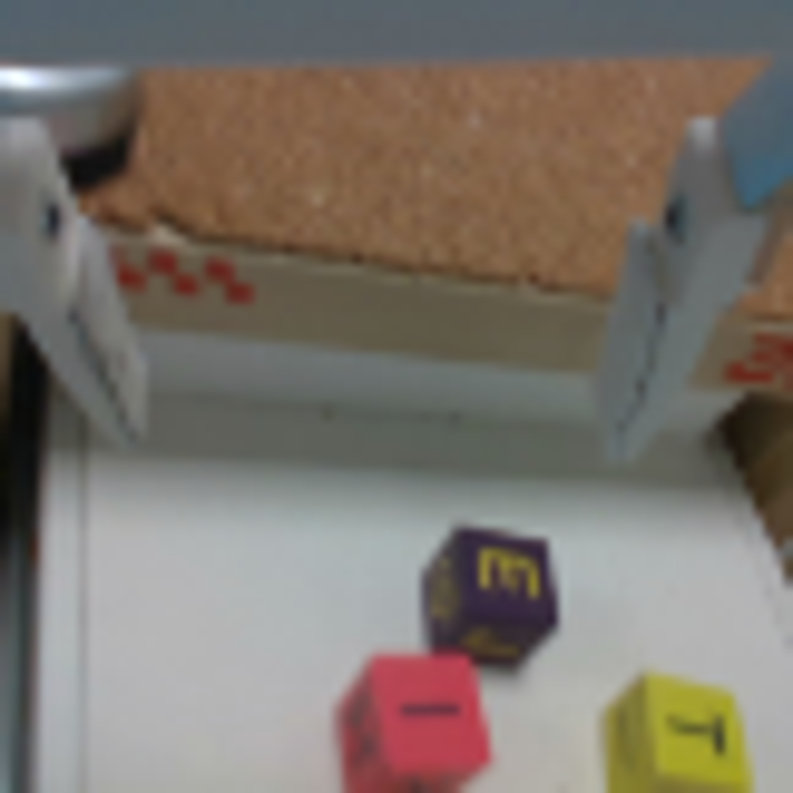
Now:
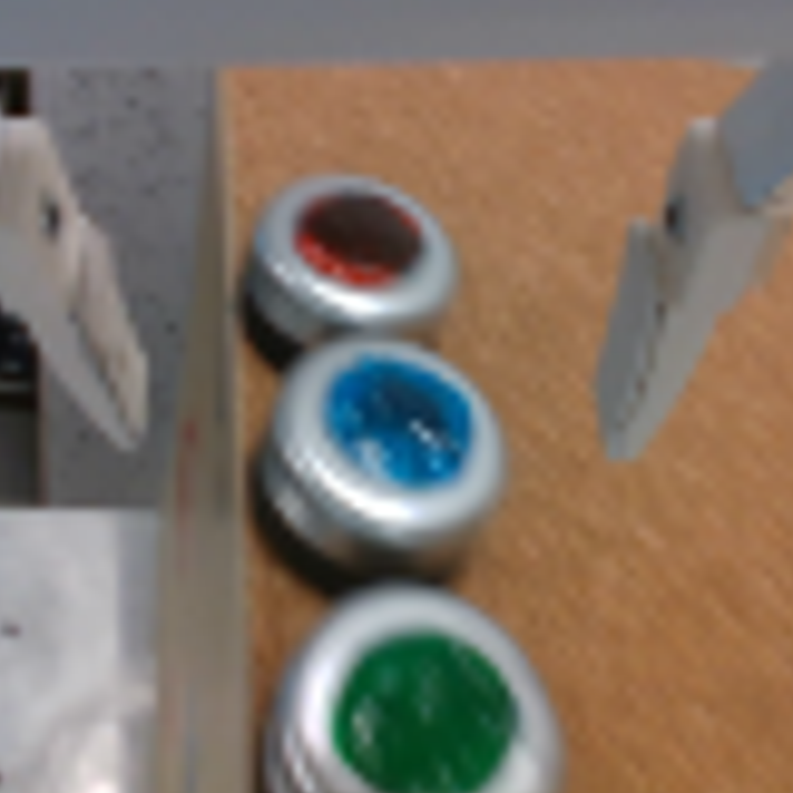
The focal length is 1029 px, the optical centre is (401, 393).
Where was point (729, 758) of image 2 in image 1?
[337, 180]
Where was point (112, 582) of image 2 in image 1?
out of view
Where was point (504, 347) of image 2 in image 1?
out of view
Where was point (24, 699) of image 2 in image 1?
out of view
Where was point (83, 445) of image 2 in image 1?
out of view
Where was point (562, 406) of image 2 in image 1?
out of view
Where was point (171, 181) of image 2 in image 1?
out of view
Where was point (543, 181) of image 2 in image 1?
out of view
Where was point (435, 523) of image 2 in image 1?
out of view
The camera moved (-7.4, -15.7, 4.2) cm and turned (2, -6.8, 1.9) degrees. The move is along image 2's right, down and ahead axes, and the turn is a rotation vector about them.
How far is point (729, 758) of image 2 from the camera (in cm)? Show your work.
In image 1: (337, 180)
Lens distortion: small
Corrected for the turn = (337, 180) rotated by (-2, 6.8, -1.9) degrees = (453, 218)
Parallax in y = 218 − 758 = -540 px
Pixels from centre = 218 − 393 = -175 px
Depth = (focal length × move down − pixels from centre × move ahead) / parallax = (1029 × (-15.7) − (-175) × 4.2) / (-540) = (-16155.3 − (-735)) / (-540) = -15420.3 / (-540) = 28.6 cm
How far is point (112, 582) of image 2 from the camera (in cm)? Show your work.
In image 1: out of view, so can't triangulate
Estimated depth ≈ 75.4 cm
